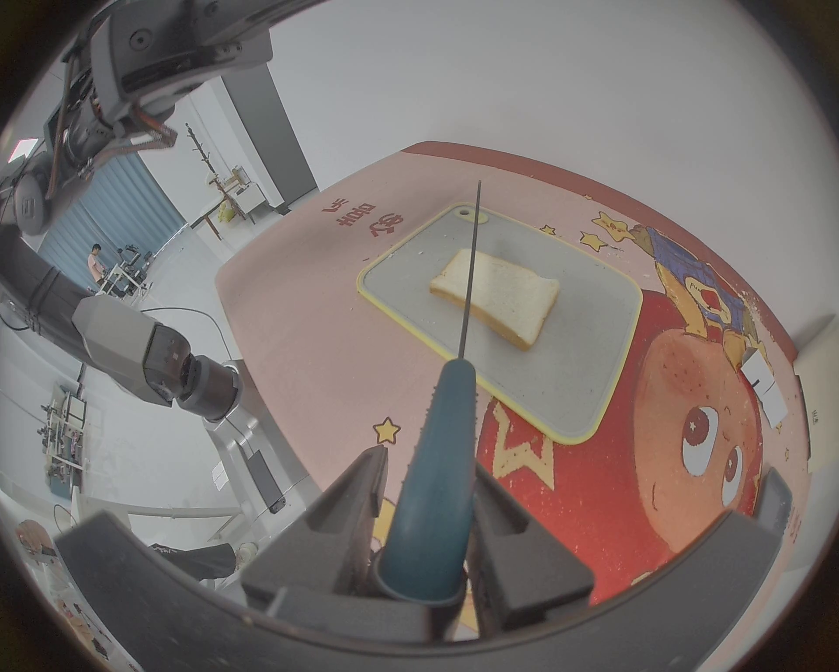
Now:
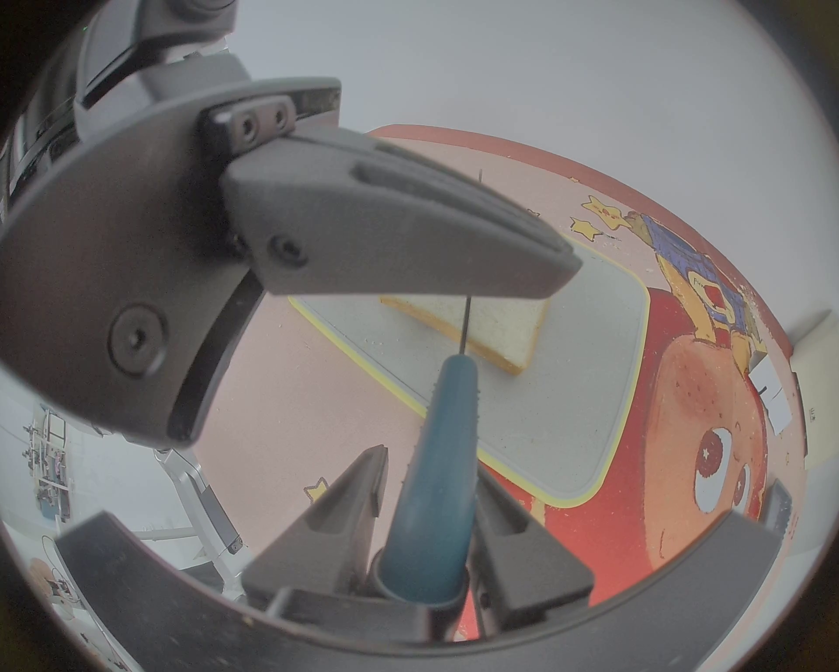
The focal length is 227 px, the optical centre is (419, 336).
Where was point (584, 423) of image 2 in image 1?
[581, 384]
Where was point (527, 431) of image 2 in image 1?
[538, 385]
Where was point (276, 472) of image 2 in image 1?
[349, 415]
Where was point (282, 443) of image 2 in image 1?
[354, 393]
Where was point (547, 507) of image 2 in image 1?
[554, 444]
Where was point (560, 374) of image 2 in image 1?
[564, 348]
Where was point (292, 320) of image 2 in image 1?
[360, 305]
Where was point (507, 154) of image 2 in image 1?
[529, 173]
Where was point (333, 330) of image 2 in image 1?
[395, 313]
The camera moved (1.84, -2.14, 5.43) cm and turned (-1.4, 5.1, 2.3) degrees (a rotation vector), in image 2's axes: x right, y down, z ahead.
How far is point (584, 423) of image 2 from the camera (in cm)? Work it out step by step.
In image 1: (581, 384)
Lens distortion: too large to triangulate
Estimated depth ~ 10.7 cm
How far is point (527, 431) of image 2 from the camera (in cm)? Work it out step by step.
In image 1: (538, 385)
Lens distortion: too large to triangulate
Estimated depth ~ 11.0 cm
